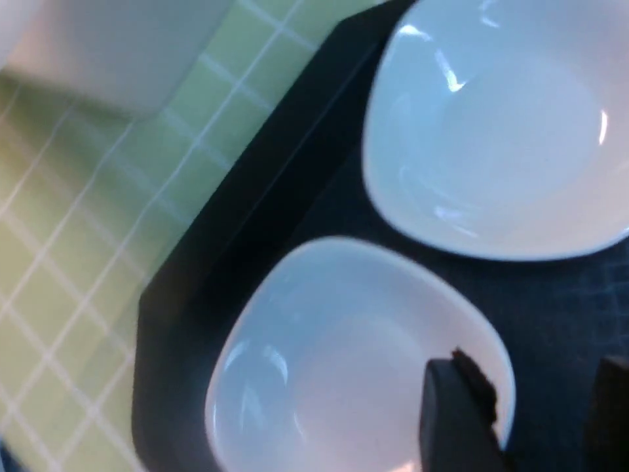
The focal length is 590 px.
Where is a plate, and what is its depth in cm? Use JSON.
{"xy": [347, 353], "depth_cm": 28.5}
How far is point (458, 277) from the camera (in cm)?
27.8
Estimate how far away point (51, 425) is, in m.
0.36
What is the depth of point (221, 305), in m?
0.32
